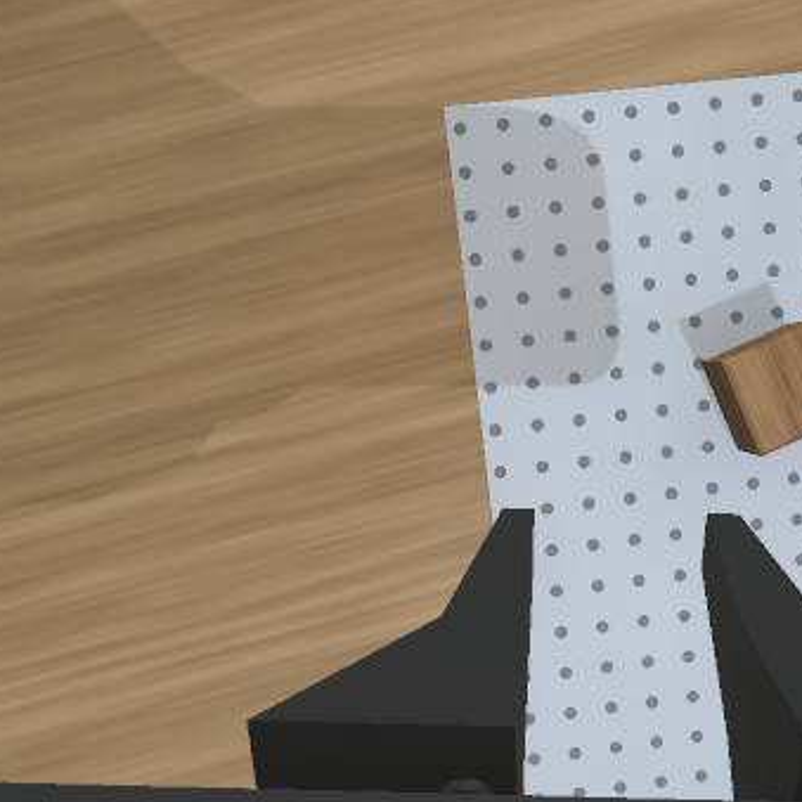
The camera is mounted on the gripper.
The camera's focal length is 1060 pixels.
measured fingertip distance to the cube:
4 in
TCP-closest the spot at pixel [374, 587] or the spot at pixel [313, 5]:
the spot at pixel [374, 587]
